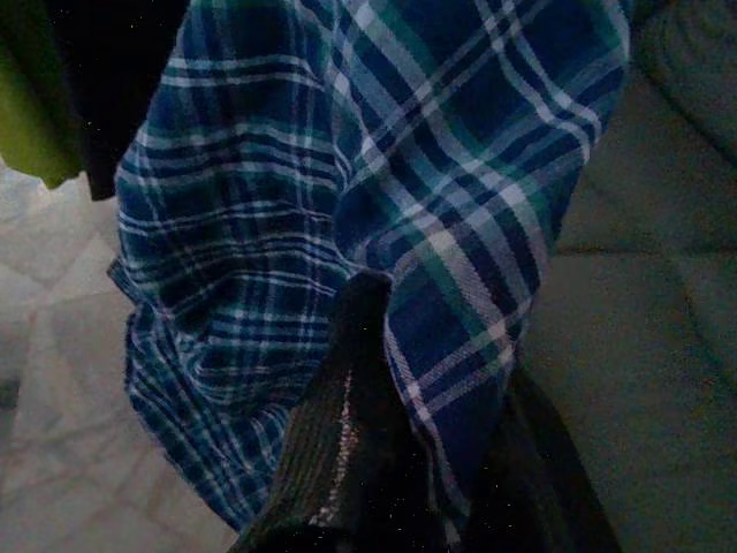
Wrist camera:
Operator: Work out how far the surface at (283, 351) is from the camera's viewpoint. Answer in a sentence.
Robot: The range from the camera to the surface at (283, 351) is 0.134 m.
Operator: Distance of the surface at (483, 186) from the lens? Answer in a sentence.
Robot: From the lens, the surface at (483, 186) is about 0.071 m away.
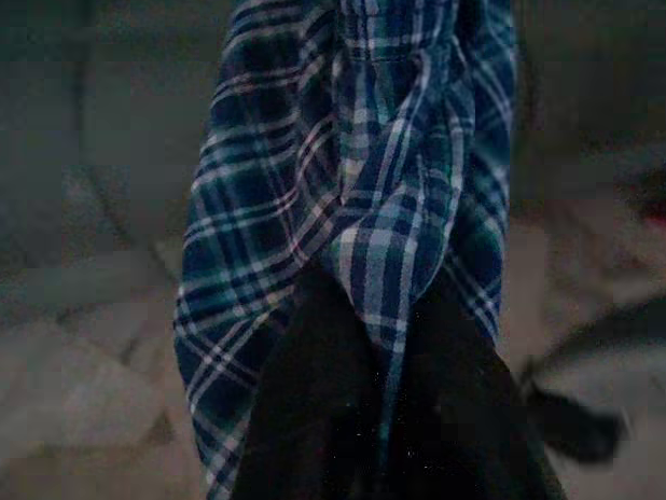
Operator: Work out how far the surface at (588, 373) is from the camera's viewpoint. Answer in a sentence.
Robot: The range from the camera to the surface at (588, 373) is 0.332 m.
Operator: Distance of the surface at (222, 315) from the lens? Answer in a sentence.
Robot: From the lens, the surface at (222, 315) is about 0.115 m away.
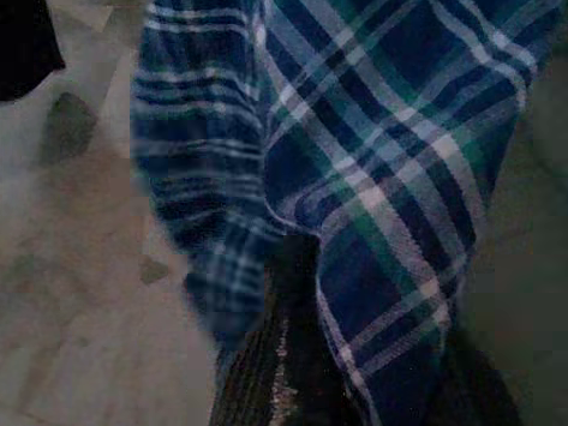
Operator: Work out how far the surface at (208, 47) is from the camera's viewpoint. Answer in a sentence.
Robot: The range from the camera to the surface at (208, 47) is 0.120 m.
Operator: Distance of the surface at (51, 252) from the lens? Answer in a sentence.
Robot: From the lens, the surface at (51, 252) is about 0.813 m away.
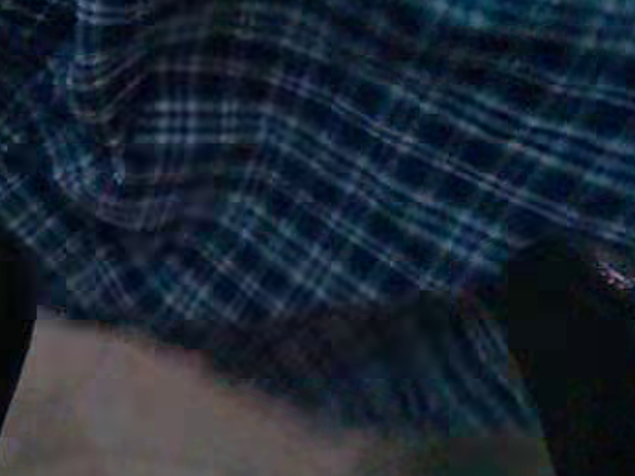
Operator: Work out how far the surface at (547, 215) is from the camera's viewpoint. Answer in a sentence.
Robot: The range from the camera to the surface at (547, 215) is 0.153 m.
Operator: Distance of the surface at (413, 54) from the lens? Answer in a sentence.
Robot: From the lens, the surface at (413, 54) is about 0.148 m away.
